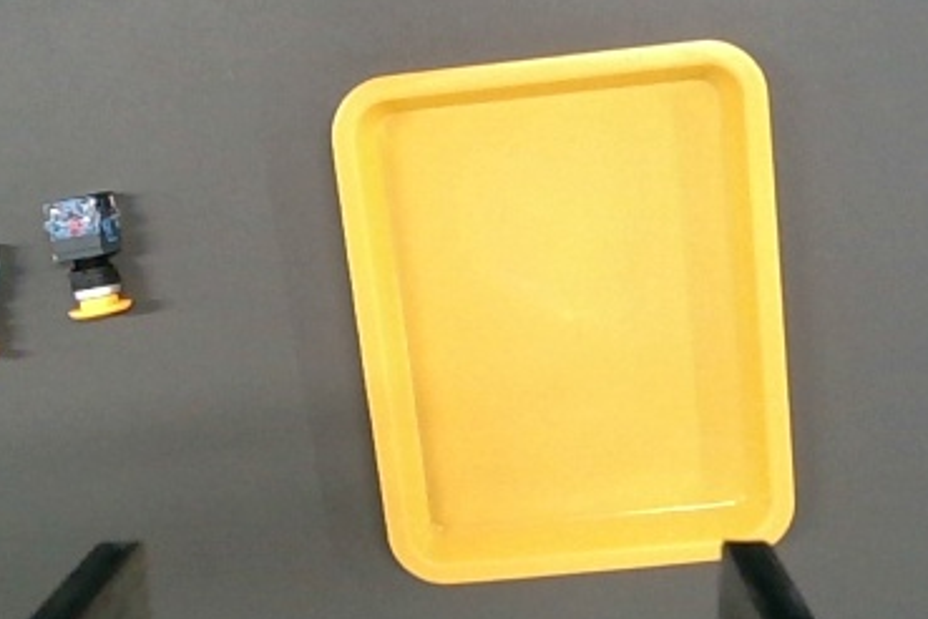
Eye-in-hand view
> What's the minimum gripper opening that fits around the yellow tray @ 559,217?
Approx. 26.4 centimeters
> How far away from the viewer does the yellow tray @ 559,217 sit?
Approx. 62.7 centimeters
